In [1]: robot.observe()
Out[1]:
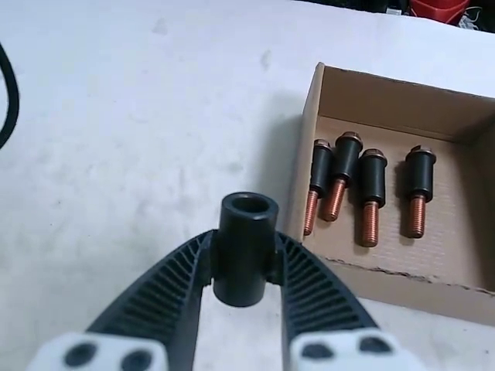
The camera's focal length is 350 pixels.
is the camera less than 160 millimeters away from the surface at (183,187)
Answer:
No.
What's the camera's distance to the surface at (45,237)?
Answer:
About 214 millimeters.
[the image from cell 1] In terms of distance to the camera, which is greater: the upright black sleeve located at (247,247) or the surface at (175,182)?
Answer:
The surface at (175,182).
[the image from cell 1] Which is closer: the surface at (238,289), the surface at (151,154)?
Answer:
The surface at (238,289).
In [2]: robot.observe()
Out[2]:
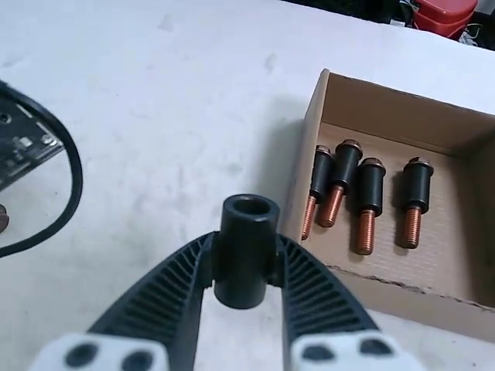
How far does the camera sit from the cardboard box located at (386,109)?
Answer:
About 267 millimeters.
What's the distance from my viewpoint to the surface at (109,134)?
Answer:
About 258 millimeters.
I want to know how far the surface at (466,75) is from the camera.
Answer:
About 363 millimeters.
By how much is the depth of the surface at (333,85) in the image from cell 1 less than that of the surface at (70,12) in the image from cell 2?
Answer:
73 millimeters.
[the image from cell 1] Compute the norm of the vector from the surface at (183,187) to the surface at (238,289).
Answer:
About 128 millimeters.
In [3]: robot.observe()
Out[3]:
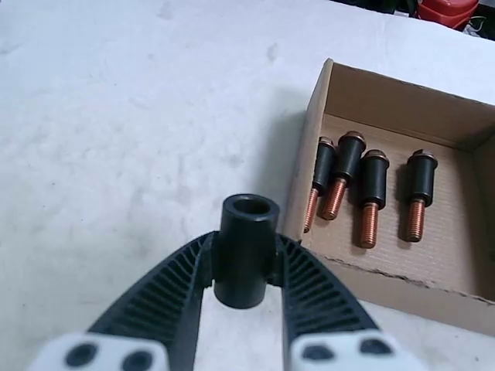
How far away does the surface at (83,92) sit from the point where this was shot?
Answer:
About 268 millimeters.
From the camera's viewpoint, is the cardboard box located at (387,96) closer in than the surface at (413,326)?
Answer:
No.
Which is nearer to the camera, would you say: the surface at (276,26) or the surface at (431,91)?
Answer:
The surface at (431,91).
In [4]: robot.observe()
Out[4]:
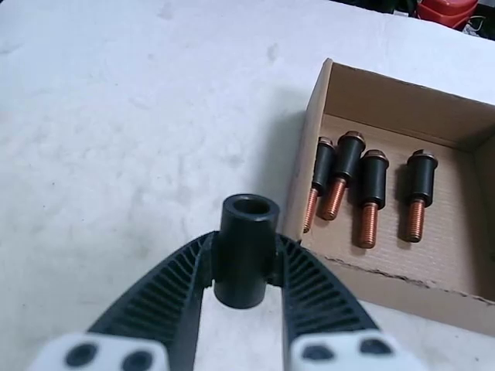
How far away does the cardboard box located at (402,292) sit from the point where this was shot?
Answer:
About 183 millimeters.
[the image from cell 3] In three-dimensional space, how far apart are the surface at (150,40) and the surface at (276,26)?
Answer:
About 123 millimeters.
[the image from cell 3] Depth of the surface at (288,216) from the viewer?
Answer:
About 213 millimeters.
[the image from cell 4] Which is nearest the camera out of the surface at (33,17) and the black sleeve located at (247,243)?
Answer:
The black sleeve located at (247,243).
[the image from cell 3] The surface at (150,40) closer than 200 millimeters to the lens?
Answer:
No.
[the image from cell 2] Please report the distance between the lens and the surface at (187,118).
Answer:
About 277 millimeters.
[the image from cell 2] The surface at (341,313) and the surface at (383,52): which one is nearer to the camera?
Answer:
The surface at (341,313).
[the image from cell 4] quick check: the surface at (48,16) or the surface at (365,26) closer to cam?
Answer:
The surface at (48,16).
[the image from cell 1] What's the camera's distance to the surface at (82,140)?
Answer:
About 259 millimeters.
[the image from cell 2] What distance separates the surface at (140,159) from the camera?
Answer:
About 249 millimeters.
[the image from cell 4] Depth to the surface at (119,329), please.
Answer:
About 82 millimeters.
